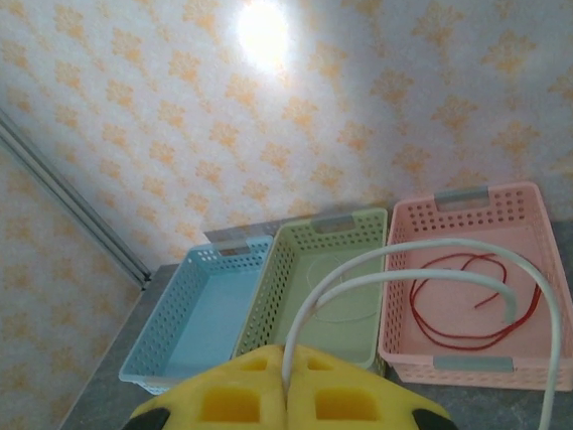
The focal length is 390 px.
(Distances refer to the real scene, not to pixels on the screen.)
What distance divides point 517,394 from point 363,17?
49.2 centimetres

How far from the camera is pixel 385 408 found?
64 millimetres

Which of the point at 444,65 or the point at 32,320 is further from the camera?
the point at 32,320

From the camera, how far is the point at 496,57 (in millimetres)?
483

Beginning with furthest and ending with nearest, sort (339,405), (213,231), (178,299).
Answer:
1. (213,231)
2. (178,299)
3. (339,405)

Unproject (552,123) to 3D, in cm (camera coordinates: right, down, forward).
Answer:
(35.6, -12.3, 51.9)

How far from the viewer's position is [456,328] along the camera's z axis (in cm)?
54.0

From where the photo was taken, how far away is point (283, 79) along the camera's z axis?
0.57m

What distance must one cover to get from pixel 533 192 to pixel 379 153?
0.23m

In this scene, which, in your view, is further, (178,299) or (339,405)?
(178,299)

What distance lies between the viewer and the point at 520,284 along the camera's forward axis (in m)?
0.55

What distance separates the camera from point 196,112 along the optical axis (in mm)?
653

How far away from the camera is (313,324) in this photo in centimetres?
64.9

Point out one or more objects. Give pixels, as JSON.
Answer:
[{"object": "white cable", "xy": [445, 244]}]

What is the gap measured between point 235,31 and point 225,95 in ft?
0.33

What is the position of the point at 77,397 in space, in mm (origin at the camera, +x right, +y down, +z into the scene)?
(-445, 387, 831)

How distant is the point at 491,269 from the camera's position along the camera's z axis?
585 millimetres

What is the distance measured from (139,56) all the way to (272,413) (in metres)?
0.65
